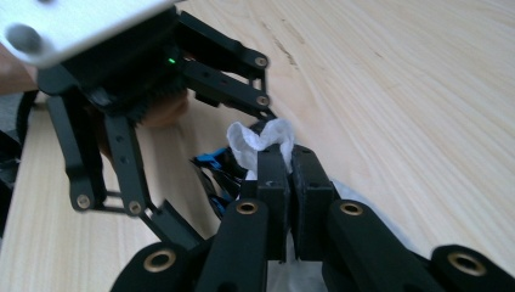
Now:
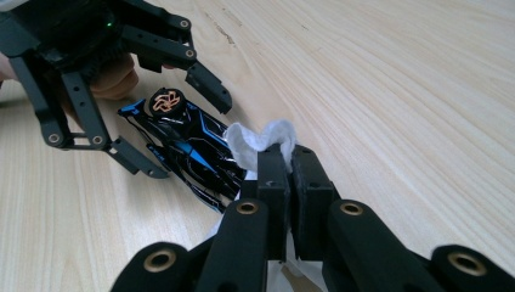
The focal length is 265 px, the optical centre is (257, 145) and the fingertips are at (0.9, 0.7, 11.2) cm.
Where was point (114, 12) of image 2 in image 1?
[179, 45]
